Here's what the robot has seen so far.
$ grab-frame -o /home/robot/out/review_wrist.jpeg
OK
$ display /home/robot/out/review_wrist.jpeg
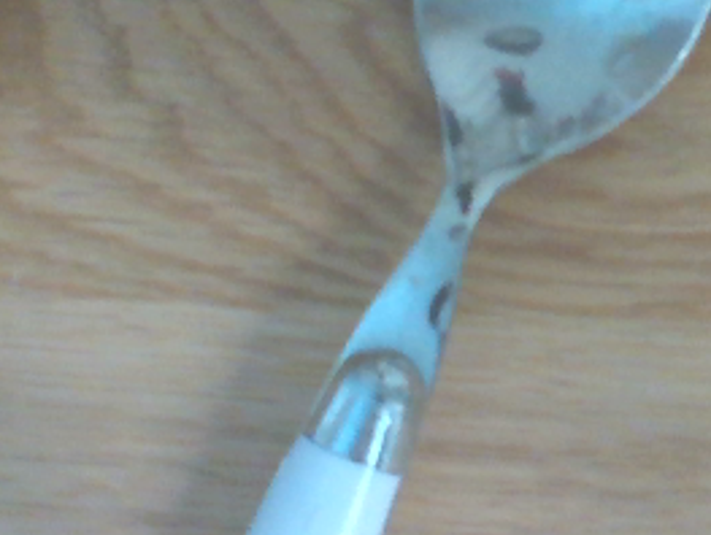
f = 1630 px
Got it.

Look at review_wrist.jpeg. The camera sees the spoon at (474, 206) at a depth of 18.8cm.
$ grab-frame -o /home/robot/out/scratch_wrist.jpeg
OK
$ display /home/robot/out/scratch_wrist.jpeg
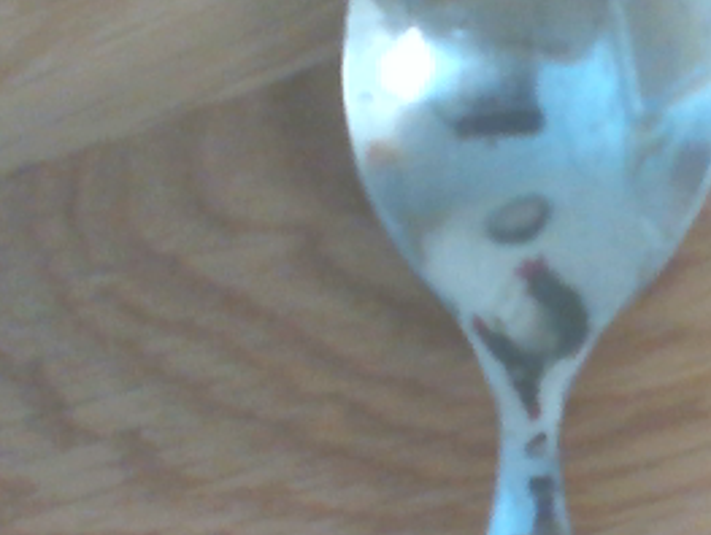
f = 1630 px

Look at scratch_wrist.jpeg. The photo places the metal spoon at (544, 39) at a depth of 13.5cm.
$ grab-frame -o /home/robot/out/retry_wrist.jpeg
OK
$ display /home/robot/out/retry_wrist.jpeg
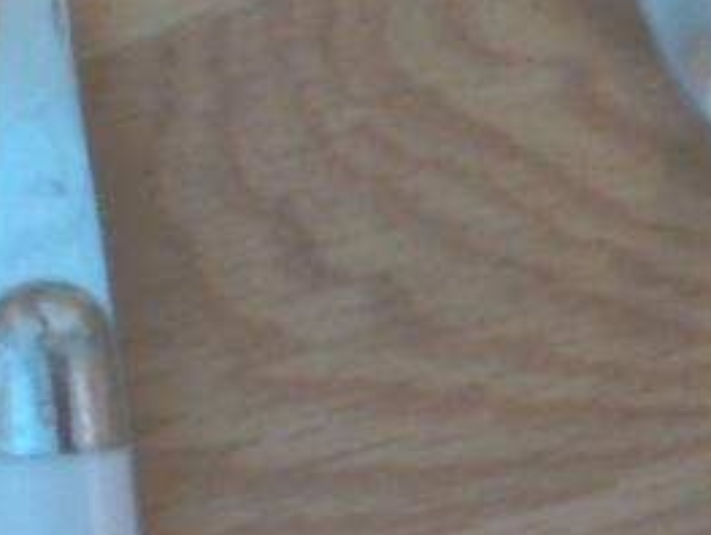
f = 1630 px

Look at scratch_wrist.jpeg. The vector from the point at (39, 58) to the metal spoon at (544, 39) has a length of 5.0cm.
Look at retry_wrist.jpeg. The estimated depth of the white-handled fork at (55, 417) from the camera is 13.5cm.
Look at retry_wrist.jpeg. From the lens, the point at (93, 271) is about 13.9cm away.
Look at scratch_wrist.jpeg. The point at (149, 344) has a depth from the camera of 15.5cm.
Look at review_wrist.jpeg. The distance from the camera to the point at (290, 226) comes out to 19.7cm.
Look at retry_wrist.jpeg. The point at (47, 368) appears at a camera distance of 13.6cm.
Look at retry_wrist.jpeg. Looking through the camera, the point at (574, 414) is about 14.5cm away.
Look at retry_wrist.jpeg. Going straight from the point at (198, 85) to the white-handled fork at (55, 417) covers 3.3cm.
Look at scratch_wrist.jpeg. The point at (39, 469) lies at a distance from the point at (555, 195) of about 5.6cm.
